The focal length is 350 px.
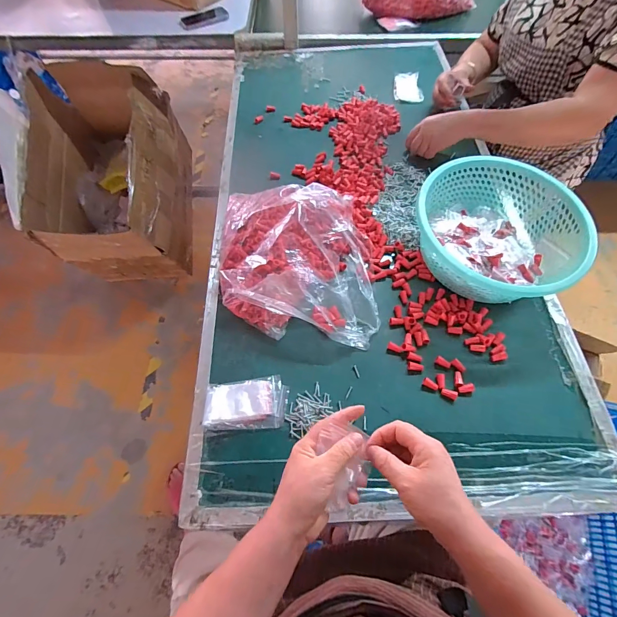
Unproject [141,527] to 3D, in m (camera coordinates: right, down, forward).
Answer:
(-0.522, 0.684, 1.099)

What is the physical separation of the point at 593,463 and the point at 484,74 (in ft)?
3.22

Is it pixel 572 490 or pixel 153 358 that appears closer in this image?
pixel 572 490

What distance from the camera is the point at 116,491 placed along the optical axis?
114.8 centimetres

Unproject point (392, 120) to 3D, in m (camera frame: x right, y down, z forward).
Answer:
(0.200, -0.451, 0.842)

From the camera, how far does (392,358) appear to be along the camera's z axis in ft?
1.83

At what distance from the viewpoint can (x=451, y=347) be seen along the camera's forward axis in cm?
56.7

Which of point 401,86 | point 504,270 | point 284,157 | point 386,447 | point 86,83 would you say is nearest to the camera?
point 386,447

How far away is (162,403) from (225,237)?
0.86 metres

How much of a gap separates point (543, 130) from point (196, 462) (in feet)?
2.96

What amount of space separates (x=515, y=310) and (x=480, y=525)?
0.40m

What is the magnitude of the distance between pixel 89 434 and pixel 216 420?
3.445ft

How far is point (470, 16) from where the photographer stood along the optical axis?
1.17m

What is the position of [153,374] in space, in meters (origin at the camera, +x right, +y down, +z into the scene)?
(-0.596, 0.255, 1.348)

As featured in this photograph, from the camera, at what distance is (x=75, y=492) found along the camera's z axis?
1155 millimetres

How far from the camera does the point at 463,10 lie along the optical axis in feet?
3.74

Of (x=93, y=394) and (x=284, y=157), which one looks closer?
(x=284, y=157)

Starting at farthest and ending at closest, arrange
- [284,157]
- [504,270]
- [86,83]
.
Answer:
[86,83] > [284,157] > [504,270]

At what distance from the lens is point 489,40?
93.9 centimetres

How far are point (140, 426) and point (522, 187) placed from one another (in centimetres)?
132.4

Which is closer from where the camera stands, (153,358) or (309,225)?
(309,225)

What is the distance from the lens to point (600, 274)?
4.905 feet

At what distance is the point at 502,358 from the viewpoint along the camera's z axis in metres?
0.55
